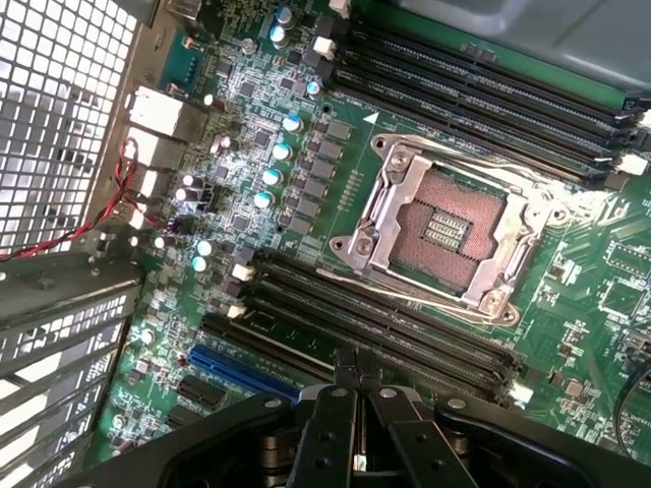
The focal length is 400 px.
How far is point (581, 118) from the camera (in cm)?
18.5
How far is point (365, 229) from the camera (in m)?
0.202
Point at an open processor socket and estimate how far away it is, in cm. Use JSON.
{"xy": [448, 229], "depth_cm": 19.9}
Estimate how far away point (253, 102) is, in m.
0.208
